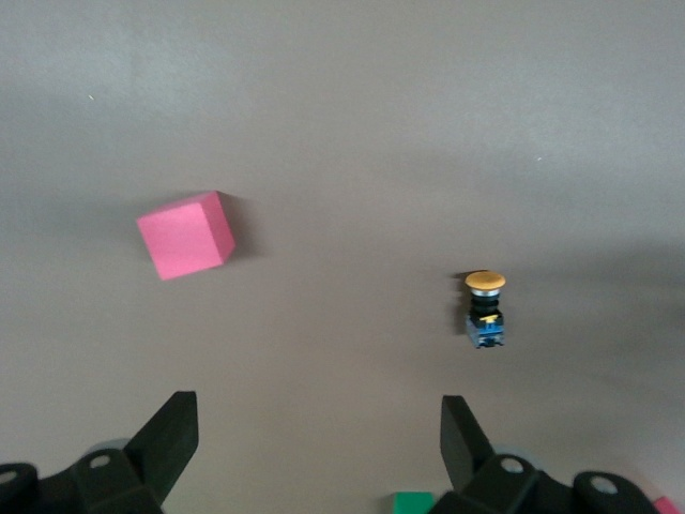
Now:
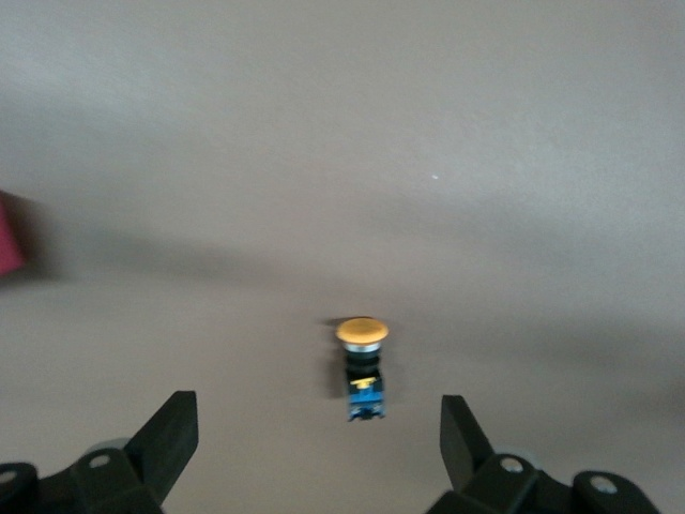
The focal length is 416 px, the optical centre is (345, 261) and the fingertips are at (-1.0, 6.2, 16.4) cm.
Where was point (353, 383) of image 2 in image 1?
[482, 319]
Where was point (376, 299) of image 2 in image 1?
[492, 256]
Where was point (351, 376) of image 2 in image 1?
[478, 315]
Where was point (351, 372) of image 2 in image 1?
[478, 312]
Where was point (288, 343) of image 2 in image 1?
[425, 293]
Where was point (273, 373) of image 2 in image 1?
[414, 317]
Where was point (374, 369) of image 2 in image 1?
[495, 309]
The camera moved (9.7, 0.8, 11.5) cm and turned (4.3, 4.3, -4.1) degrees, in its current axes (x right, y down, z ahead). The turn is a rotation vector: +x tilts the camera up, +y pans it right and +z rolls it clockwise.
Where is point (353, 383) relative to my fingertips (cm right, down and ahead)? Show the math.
In image 1: (482, 319)
Lens distortion: small
With the camera's turn undone = (482, 319) rotated by (-4.3, -4.3, 4.1) degrees = (444, 358)
Parallax in x = 444 - 353 = 91 px
Pixels from centre = 444 - 345 = 99 px
Depth = (focal length * move right - pixels from centre * move ahead) / parallax = (416 * 9.7 - 99 * 11.5) / 91 = (4035.2 - 1138.5) / 91 = 2896.7 / 91 = 31.8 cm
Right of the camera = (x - centre x) * depth / focal length = (353 - 345) * 31.8 / 416 = 0.6 cm
Down from the camera = (y - centre y) * depth / focal length = (383 - 261) * 31.8 / 416 = 9.3 cm
Offset = (right, down, depth) - fingertips = (0.6, 9.3, 31.8) - (-1.0, 6.2, 16.4) = (1.6, 3.1, 15.4) cm
Between the fingers? no
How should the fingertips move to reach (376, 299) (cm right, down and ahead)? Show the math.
In image 1: (492, 256)
Lens distortion: small
With the camera's turn undone = (492, 256) rotated by (-4.3, -4.3, 4.1) degrees = (457, 296)
Parallax in x = 457 - 376 = 81 px
Pixels from centre = 457 - 345 = 112 px
Depth = (focal length * move right - pixels from centre * move ahead) / parallax = (416 * 9.7 - 112 * 11.5) / 81 = (4035.2 - 1288) / 81 = 2747.2 / 81 = 33.9 cm
Right of the camera = (x - centre x) * depth / focal length = (376 - 345) * 33.9 / 416 = 2.5 cm
Down from the camera = (y - centre y) * depth / focal length = (299 - 261) * 33.9 / 416 = 3.1 cm
Offset = (right, down, depth) - fingertips = (2.5, 3.1, 33.9) - (-1.0, 6.2, 16.4) = (3.5, -3.1, 17.5) cm
Between the fingers? no
